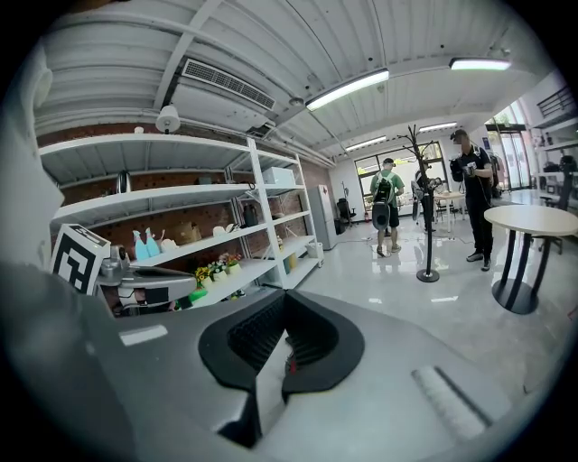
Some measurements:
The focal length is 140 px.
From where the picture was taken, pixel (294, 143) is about 103.7 in away.
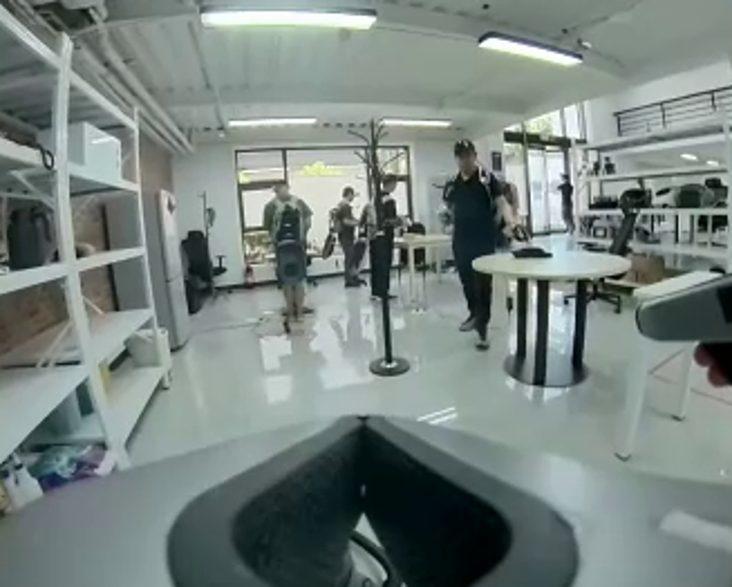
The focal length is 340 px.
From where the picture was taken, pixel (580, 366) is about 80.6 in away.
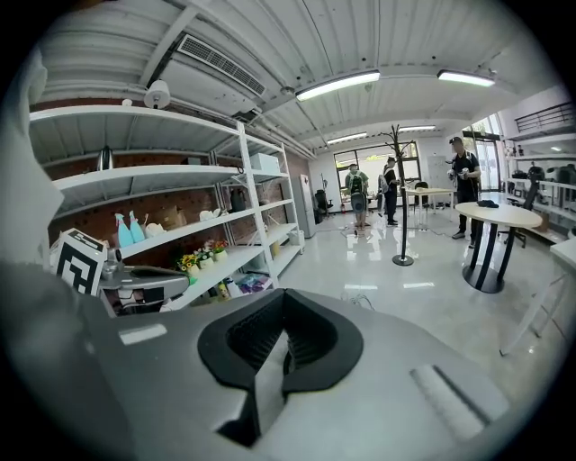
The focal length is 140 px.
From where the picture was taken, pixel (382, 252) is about 72.4 in away.
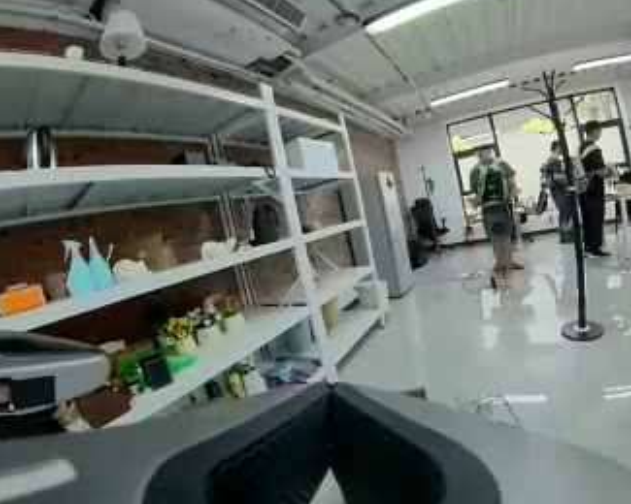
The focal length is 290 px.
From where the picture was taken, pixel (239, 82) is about 94.8 in away.
